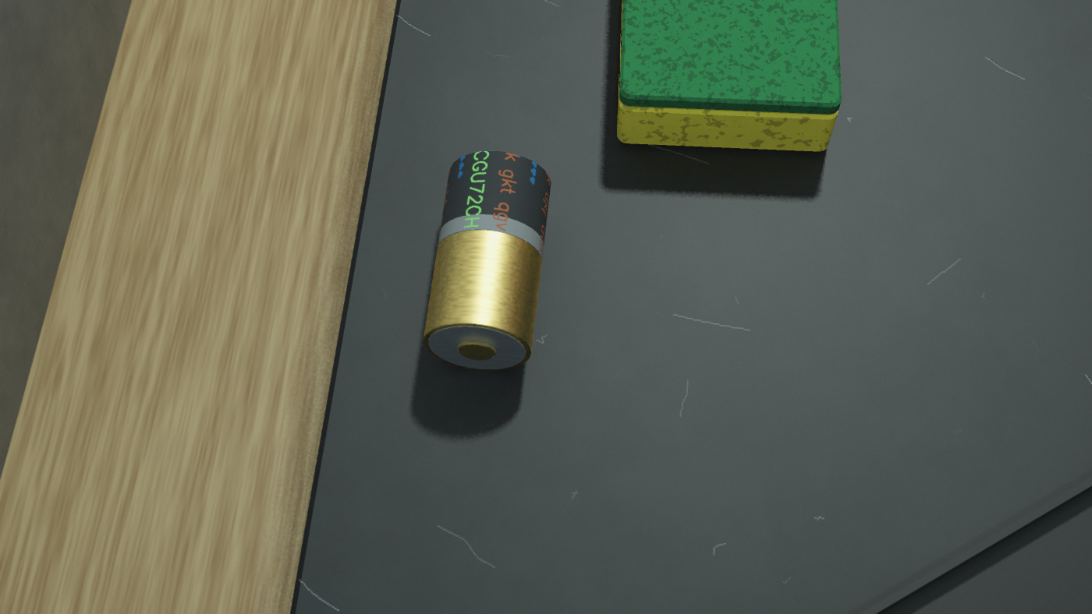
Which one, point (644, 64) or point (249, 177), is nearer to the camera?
point (644, 64)

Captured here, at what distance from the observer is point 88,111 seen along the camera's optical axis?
1.234m

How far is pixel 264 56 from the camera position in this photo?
1289mm

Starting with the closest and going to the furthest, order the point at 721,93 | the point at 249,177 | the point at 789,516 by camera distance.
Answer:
1. the point at 789,516
2. the point at 721,93
3. the point at 249,177

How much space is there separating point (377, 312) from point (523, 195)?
6.1 cm

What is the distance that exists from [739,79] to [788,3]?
36mm

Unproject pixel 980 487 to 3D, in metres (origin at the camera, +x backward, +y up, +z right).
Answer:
(-0.454, -0.054, 0.131)

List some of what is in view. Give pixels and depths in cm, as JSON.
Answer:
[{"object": "battery", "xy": [488, 262], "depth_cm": 45.2}]

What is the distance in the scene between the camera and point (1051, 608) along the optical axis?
0.433 m

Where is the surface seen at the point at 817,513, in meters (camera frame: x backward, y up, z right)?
(-0.450, -0.062, 0.081)

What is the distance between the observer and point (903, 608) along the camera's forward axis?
434 millimetres

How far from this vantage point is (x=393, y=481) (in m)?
0.455

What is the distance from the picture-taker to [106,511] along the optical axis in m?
1.104

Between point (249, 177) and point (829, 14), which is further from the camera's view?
point (249, 177)

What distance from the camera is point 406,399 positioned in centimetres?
46.8

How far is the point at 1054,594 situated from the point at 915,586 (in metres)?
0.042

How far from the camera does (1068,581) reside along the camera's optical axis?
437mm

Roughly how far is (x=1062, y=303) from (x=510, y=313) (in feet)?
0.587
